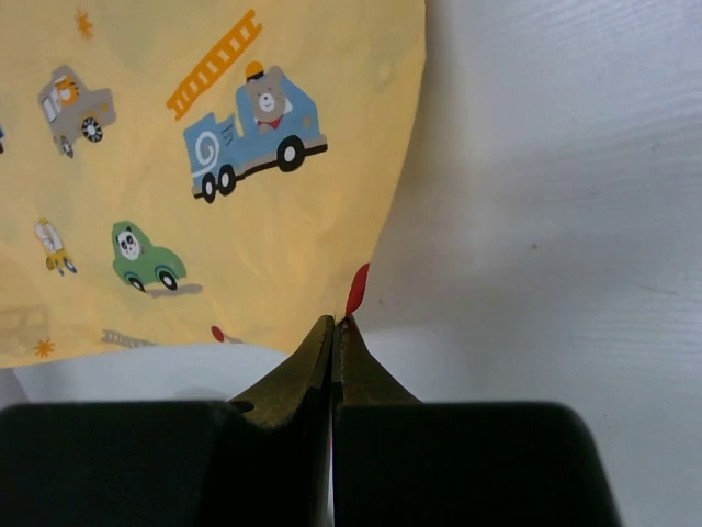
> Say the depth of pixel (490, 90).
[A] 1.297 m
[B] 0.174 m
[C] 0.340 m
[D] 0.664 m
[B]
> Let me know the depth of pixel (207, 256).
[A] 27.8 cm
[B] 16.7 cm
[A]
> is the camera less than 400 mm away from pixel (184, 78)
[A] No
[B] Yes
[B]
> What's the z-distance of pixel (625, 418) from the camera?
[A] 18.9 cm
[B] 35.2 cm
[A]
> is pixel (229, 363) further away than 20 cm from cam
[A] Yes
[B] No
[A]
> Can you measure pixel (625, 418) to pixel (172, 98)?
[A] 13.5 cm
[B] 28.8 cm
[B]
